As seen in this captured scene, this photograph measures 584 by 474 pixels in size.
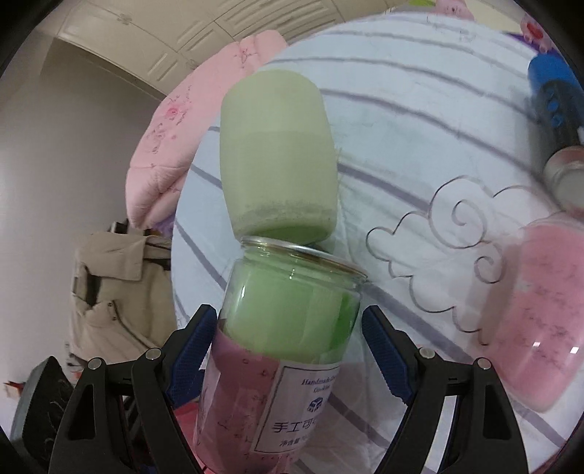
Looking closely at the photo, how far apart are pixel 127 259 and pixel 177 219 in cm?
51.6

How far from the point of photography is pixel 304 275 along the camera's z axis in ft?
0.275

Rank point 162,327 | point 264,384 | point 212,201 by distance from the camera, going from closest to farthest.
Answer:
point 264,384
point 212,201
point 162,327

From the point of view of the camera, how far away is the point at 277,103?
0.350 feet

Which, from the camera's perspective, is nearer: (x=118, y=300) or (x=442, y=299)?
(x=442, y=299)

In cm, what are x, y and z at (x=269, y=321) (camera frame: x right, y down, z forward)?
(-0.7, 2.7, 8.2)

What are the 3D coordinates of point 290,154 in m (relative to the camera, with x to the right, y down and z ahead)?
(0.001, -0.047, 0.104)

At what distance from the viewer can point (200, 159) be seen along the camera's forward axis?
258mm

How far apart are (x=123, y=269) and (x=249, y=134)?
69.6cm

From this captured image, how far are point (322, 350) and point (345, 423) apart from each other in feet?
0.247

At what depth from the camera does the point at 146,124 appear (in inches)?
86.66

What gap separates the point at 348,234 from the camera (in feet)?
0.453

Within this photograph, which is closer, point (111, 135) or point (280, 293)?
point (280, 293)

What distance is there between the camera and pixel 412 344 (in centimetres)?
7.7

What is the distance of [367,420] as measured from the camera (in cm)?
10.1

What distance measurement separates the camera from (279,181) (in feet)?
0.339

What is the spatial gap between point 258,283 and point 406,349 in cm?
6.5
